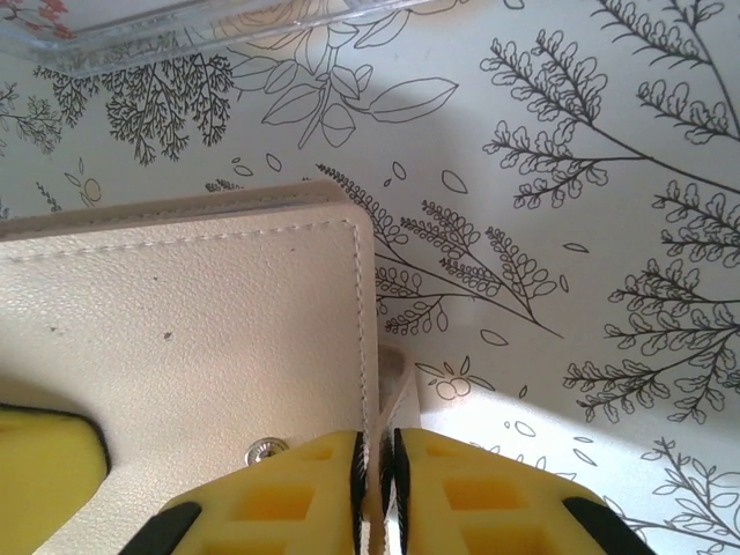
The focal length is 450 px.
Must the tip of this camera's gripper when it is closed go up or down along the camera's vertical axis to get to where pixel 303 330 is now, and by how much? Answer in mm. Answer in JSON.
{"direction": "up", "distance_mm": 26}

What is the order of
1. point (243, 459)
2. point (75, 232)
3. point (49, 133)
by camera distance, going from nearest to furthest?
point (75, 232) < point (243, 459) < point (49, 133)

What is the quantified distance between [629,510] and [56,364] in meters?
0.125

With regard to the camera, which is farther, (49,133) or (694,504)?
(49,133)

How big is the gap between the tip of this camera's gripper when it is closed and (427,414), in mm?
27

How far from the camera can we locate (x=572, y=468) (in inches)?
4.12

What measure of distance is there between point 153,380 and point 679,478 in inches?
4.39

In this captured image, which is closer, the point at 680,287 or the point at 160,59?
the point at 680,287

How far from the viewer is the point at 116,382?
0.284 feet

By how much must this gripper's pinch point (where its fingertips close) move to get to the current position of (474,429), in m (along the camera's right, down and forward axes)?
(0.024, 0.002, 0.019)

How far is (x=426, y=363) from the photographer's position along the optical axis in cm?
11.3

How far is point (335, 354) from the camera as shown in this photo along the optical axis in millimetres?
88

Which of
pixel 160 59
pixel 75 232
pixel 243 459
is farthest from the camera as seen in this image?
pixel 160 59

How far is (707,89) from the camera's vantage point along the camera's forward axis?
0.079 m

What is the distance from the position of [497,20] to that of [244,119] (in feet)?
0.216

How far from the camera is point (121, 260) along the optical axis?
76 mm

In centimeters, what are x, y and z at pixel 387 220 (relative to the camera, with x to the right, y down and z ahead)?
(0.3, -1.4, 10.9)

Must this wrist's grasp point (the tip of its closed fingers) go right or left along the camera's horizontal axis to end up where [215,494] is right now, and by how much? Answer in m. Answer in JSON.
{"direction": "left", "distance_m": 0.024}

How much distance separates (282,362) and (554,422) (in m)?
0.064

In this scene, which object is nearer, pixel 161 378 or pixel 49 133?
pixel 161 378

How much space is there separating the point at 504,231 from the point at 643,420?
0.165ft

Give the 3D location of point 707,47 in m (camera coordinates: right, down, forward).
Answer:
(0.058, -0.040, 0.078)

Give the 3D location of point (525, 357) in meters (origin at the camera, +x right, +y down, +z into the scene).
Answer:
(0.035, 0.018, 0.103)

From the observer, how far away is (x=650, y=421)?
9.6 cm

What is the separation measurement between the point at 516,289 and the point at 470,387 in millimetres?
27

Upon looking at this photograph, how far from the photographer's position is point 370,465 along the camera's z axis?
82 mm

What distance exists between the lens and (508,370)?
0.105 metres
